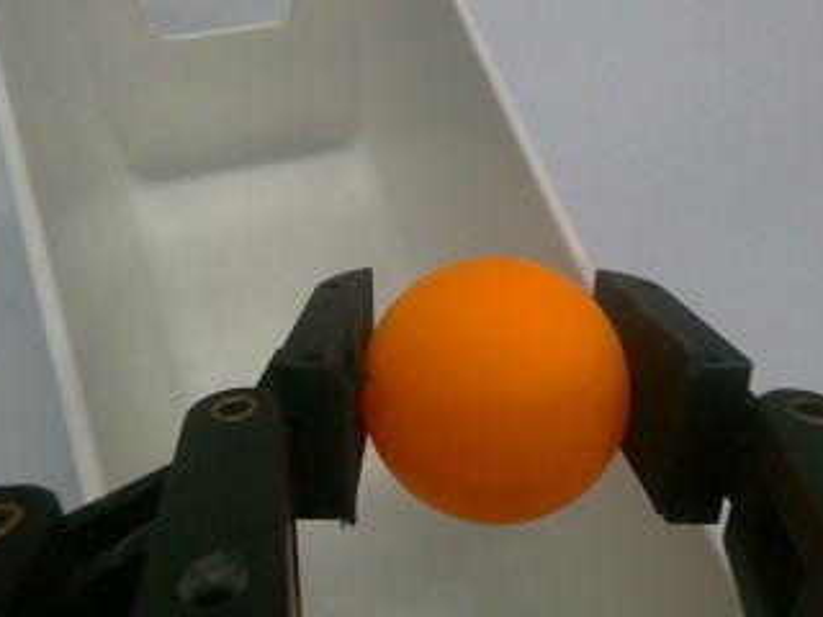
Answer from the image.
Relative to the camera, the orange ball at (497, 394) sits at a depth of 79 millimetres.
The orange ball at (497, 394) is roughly 41 millimetres across.
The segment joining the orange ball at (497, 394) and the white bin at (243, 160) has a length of 162 millimetres.
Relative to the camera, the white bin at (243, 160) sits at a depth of 205 millimetres.
